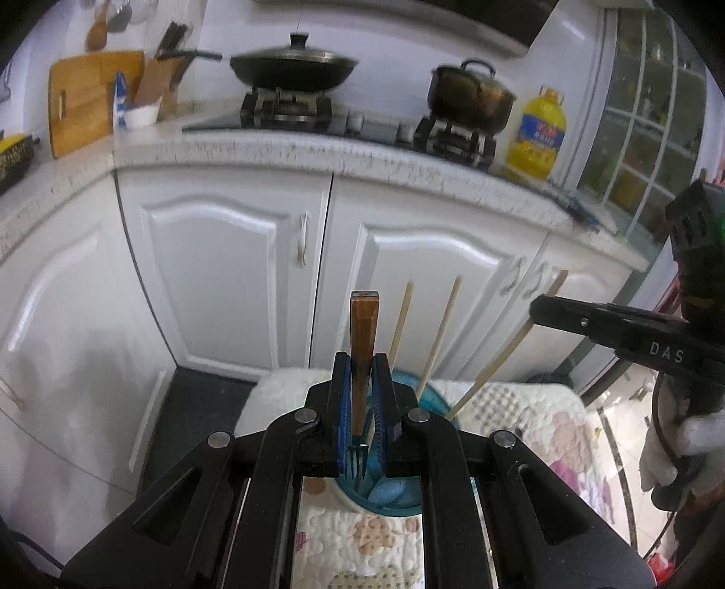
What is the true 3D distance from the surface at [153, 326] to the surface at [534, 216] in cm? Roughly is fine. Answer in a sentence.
It comes to 95 cm.
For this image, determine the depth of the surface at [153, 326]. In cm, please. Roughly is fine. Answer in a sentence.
The surface at [153, 326] sits about 62 cm away.
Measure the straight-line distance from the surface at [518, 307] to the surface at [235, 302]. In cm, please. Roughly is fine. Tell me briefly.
Close to 68 cm.
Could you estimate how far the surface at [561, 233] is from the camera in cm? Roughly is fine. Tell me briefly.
Depth: 47 cm.
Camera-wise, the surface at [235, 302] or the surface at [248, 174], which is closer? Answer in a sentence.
The surface at [248, 174] is closer.
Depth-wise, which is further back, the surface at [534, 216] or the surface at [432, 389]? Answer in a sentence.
I'd go with the surface at [534, 216].
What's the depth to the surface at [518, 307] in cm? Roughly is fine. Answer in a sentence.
The camera is 61 cm from the surface at [518, 307].
